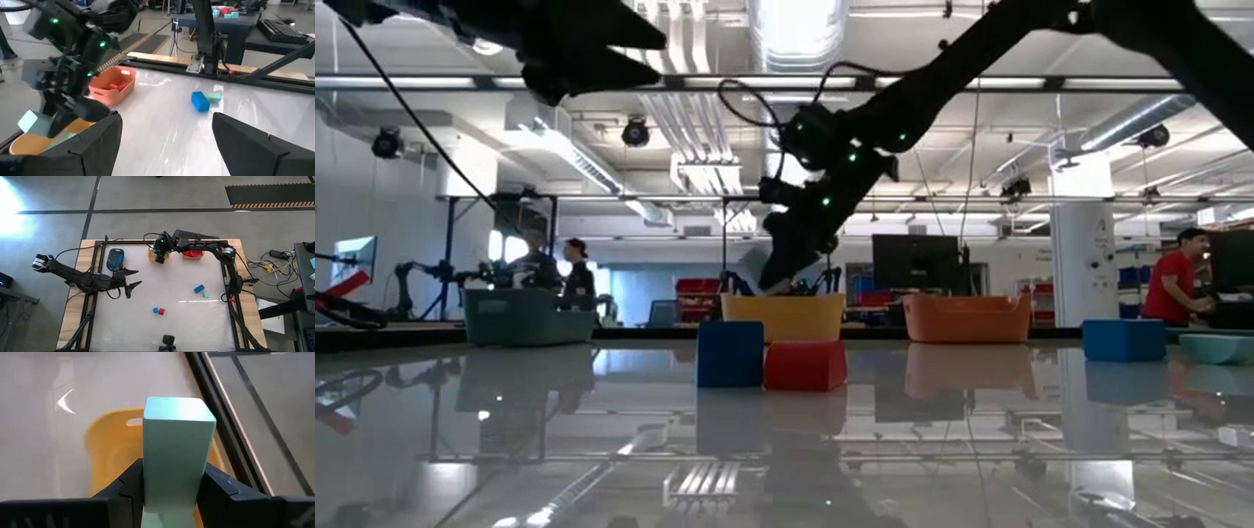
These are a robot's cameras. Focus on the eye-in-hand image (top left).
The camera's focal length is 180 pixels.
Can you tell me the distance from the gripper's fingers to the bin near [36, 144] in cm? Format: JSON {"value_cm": 36}
